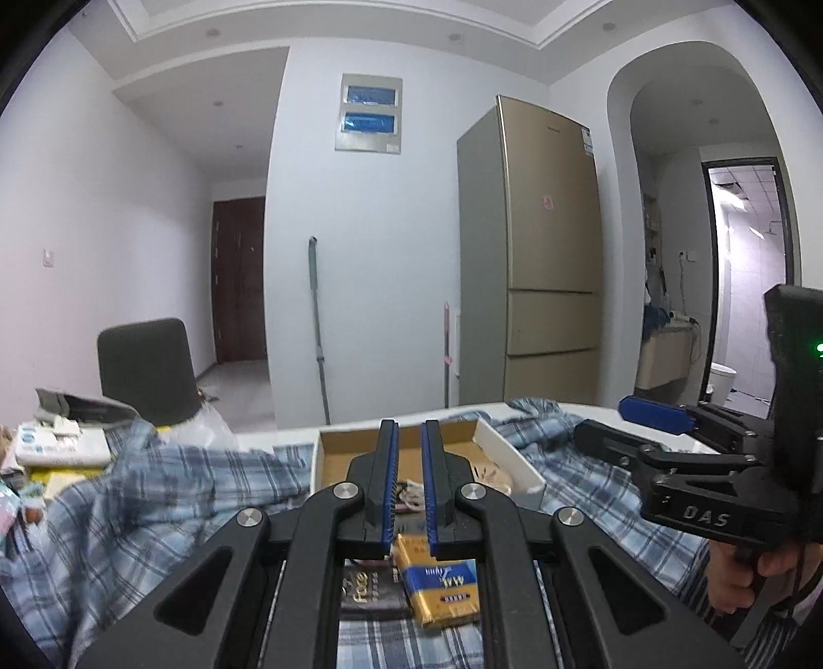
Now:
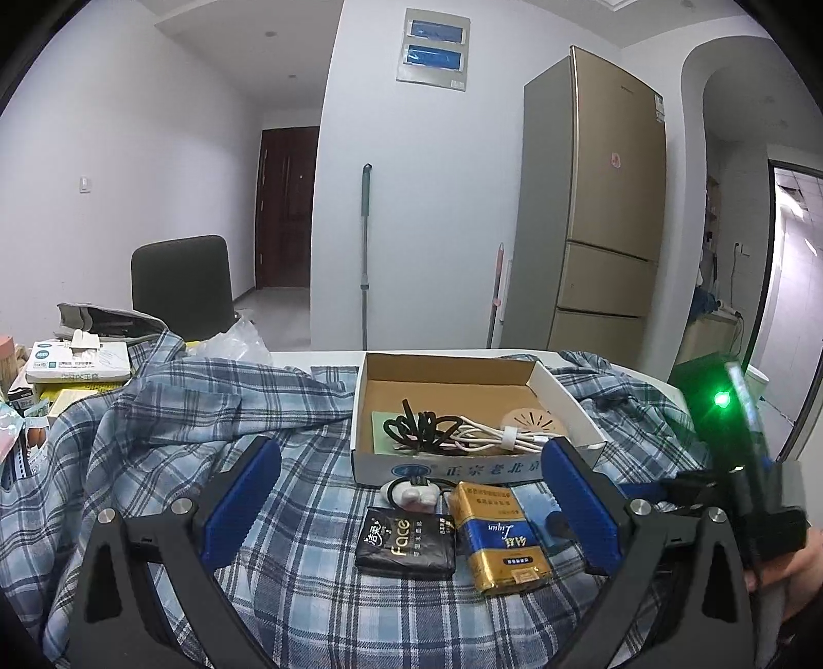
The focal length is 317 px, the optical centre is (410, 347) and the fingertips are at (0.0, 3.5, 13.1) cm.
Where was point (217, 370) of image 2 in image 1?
[190, 457]
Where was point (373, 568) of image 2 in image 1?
[343, 614]
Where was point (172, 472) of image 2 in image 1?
[162, 547]
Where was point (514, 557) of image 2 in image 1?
[452, 595]
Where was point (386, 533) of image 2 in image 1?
[347, 585]
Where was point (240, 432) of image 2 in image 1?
[216, 510]
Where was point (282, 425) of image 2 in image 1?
[251, 502]
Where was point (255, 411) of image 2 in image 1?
[228, 492]
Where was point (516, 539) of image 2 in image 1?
[453, 579]
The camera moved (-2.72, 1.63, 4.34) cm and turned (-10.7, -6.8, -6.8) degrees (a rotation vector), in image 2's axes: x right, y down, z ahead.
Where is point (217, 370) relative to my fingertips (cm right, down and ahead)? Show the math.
Match in image 1: (190, 457)
Lens distortion: too large to triangulate
Estimated depth ≈ 29.3 cm
Right of the camera ≈ -20.7 cm
Down from the camera ≈ 2.5 cm
From the fingertips = (right, down, depth) - fingertips = (-20.7, 2.5, 29.3) - (0.0, 3.5, 13.1) = (-20.7, -1.0, 16.2) cm
Between the fingers? no
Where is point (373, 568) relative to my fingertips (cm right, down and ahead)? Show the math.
Match in image 1: (343, 614)
Lens distortion: too large to triangulate
Estimated depth ≈ 16.4 cm
Right of the camera ≈ -2.4 cm
Down from the camera ≈ 14.0 cm
From the fingertips = (right, down, depth) - fingertips = (-2.4, 14.0, 16.4) - (0.0, 3.5, 13.1) = (-2.4, 10.5, 3.3) cm
Between the fingers? no
